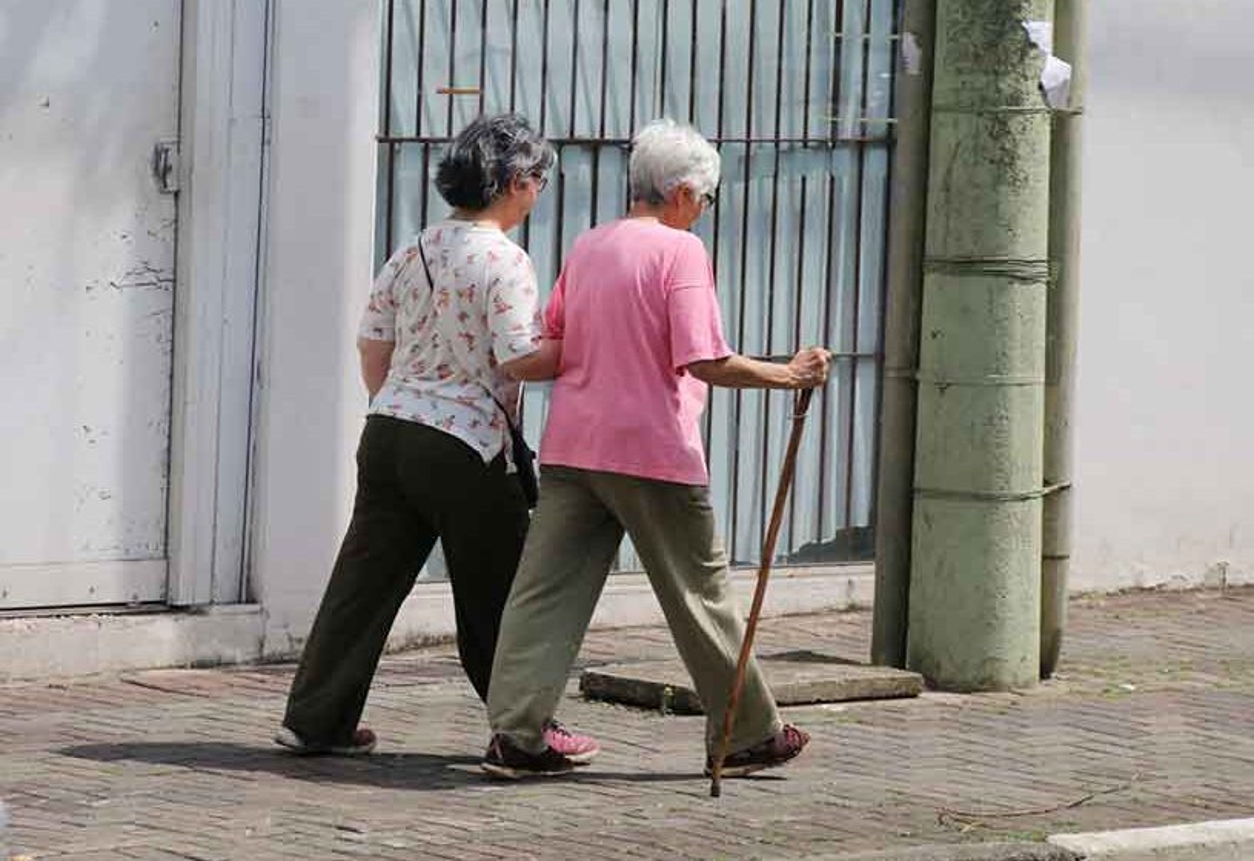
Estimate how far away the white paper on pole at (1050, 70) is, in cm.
1768.7
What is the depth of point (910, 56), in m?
18.094
